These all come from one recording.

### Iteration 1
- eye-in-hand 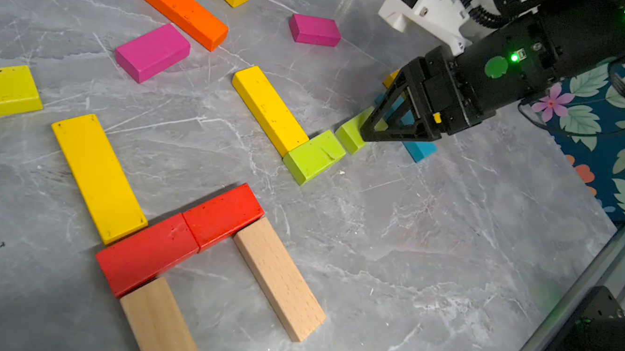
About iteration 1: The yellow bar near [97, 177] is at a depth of 22 centimetres.

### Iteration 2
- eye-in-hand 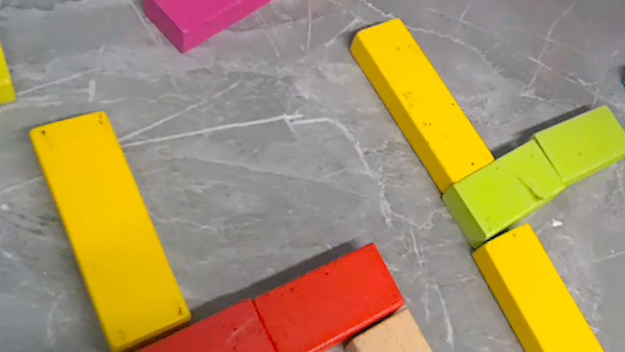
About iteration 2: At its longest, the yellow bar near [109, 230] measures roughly 9 centimetres.
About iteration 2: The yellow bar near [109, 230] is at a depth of 24 centimetres.
